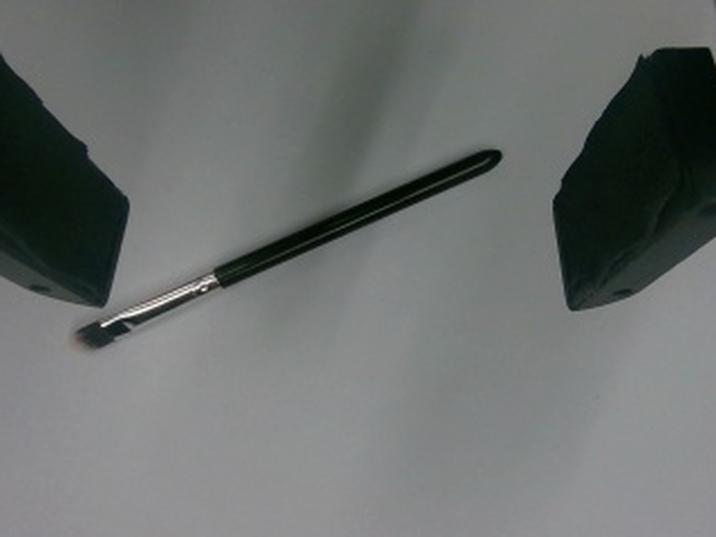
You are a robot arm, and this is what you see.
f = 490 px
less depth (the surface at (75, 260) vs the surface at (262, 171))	The surface at (75, 260).
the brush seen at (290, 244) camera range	0.166 meters.
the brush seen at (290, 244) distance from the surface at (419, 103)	0.066 meters.
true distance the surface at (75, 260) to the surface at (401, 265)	0.108 meters.
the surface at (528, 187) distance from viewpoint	0.170 meters.
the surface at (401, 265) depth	0.170 meters.
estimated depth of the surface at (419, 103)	0.168 meters.
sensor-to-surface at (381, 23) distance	0.166 meters.
